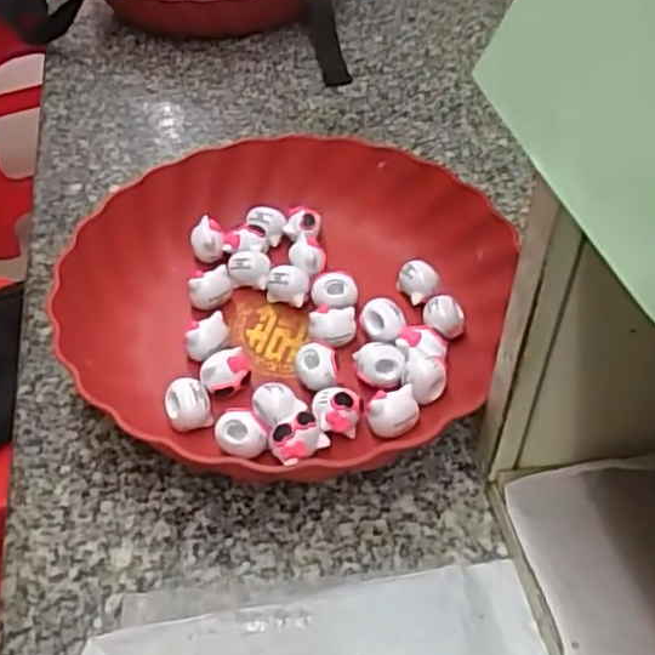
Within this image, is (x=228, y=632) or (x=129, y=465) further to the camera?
(x=129, y=465)

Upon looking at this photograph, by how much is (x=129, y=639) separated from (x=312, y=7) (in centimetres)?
55.4

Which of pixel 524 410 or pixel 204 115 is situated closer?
pixel 524 410

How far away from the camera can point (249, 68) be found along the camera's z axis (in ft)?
2.16

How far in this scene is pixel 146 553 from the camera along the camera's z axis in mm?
346

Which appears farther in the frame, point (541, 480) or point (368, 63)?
point (368, 63)

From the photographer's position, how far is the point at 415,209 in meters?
0.48

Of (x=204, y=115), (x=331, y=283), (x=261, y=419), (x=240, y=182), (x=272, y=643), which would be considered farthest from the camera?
(x=204, y=115)

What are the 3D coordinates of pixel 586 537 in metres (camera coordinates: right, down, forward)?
(0.107, 0.087, 0.330)

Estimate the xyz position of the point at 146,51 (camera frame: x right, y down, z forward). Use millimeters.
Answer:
(-166, -253, 695)

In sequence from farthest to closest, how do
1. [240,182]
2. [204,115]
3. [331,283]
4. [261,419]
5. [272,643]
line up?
[204,115]
[240,182]
[331,283]
[261,419]
[272,643]

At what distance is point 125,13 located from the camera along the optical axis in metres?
0.70

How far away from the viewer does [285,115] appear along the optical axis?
2.002 ft

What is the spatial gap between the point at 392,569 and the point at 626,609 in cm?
9.3

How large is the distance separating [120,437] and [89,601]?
0.279 feet

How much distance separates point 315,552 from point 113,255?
0.692ft

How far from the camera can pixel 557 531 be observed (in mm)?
332

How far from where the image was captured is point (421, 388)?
0.39m

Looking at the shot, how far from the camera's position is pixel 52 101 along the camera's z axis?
63.7 centimetres

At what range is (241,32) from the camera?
0.70 metres

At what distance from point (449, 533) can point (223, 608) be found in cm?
10.4

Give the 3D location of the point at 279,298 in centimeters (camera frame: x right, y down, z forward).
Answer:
(-2.8, -1.7, 44.7)

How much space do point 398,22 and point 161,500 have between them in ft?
1.71
